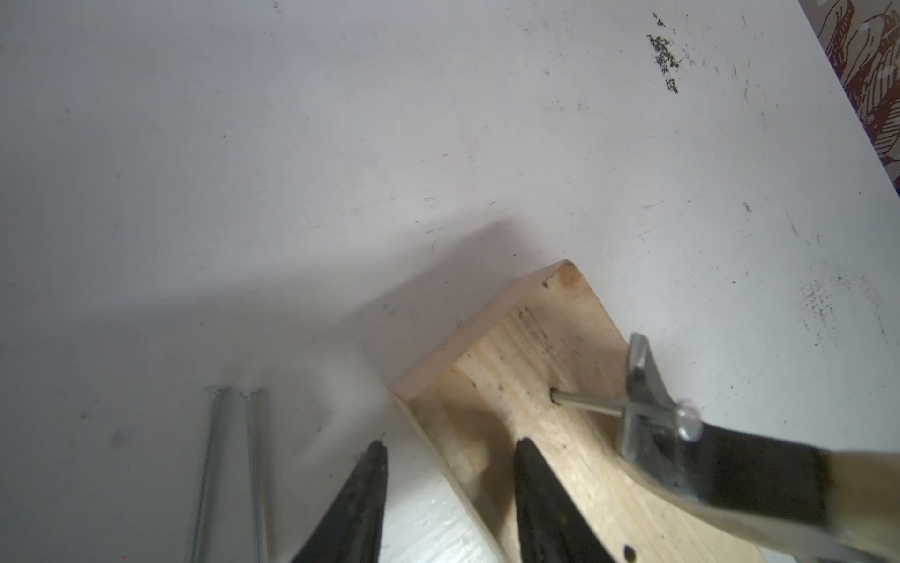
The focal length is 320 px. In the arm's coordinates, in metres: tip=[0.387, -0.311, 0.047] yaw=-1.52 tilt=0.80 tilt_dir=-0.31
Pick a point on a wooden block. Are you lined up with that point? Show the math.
Wooden block: at (542, 338)
Spot straight below the gripper: (448, 453)
Error right in the image ≈ 0.032 m
Error up in the image ≈ 0.032 m
Image right, in the arm's axes = (cos(yaw), sin(yaw)) = (cos(-1.52), sin(-1.52)) = (0.051, -0.999)
Image up, in the arm's axes = (-sin(yaw), cos(yaw)) = (0.999, 0.051)
Move = error right × image right + error up × image up = 0.032 × (0.051, -0.999) + 0.032 × (0.999, 0.051) = (0.034, -0.030) m
Target = tip + move = (0.387, -0.311) + (0.034, -0.030) = (0.421, -0.341) m
Length of the move = √(0.034² + (-0.030)²) = 0.045 m
Lined up (within 0.02 m)? 0.045 ≥ 0.02, so no
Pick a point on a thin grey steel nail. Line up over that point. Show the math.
Thin grey steel nail: at (217, 391)
Spot straight below the gripper: (448, 453)
Error right in the image ≈ -0.070 m
Error up in the image ≈ 0.017 m
Image right, in the arm's axes = (cos(yaw), sin(yaw)) = (cos(-1.52), sin(-1.52)) = (0.051, -0.999)
Image up, in the arm's axes = (-sin(yaw), cos(yaw)) = (0.999, 0.051)
Move = error right × image right + error up × image up = -0.070 × (0.051, -0.999) + 0.017 × (0.999, 0.051) = (0.013, 0.071) m
Target = tip + move = (0.387, -0.311) + (0.013, 0.071) = (0.400, -0.240) m
Length of the move = √(0.013² + 0.071²) = 0.072 m
Lined up already (within 0.02 m)? 0.072 ≥ 0.02, so no
